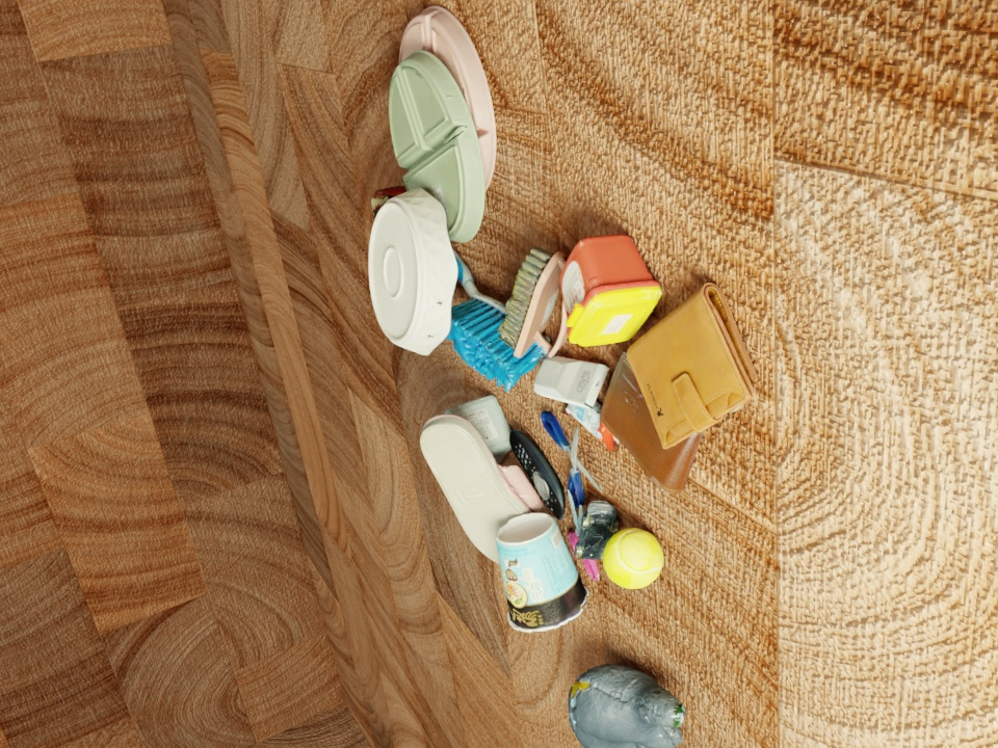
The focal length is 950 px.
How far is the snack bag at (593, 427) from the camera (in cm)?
105.0
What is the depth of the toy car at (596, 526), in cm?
112.0
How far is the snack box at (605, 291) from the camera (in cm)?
89.6
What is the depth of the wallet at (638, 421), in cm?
93.8
